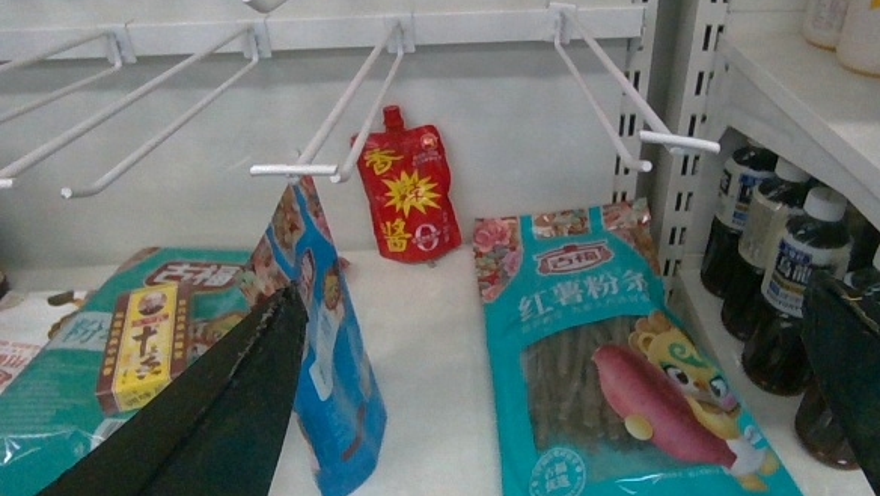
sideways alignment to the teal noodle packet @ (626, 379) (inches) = 3.7 right
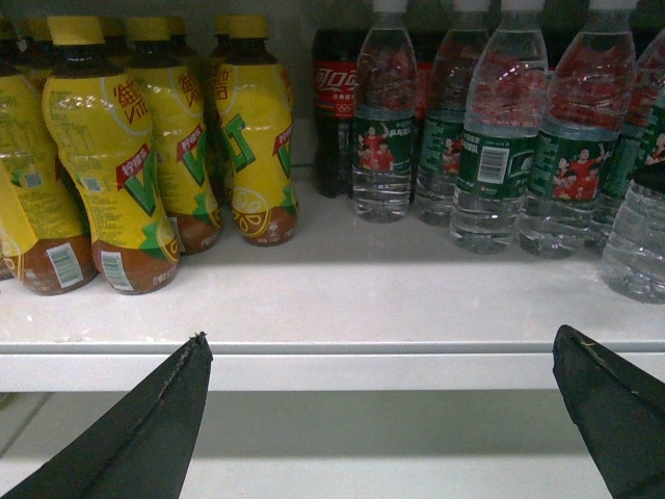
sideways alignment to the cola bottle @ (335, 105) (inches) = 0.5 left
